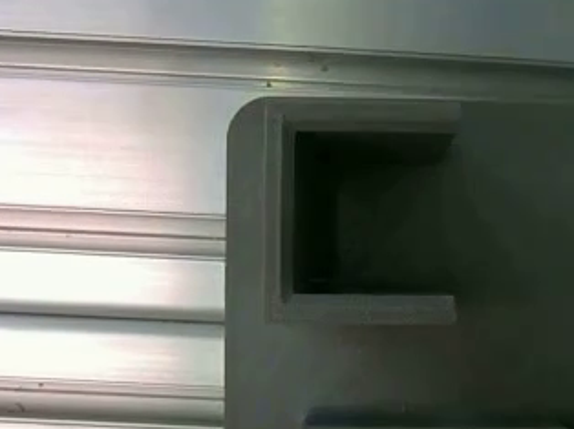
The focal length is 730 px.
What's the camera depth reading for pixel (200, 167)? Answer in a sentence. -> It's roughly 6.8 in from the lens.
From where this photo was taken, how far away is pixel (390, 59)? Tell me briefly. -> Estimated at 6.7 in.
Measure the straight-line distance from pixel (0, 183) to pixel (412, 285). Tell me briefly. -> roughly 3.8 in
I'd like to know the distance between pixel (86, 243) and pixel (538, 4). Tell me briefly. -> Just about 4.7 in.
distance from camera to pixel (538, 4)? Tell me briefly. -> Close to 6.5 in.
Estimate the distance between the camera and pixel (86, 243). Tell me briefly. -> Roughly 7.0 in from the viewpoint.
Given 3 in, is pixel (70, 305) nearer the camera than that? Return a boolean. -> False
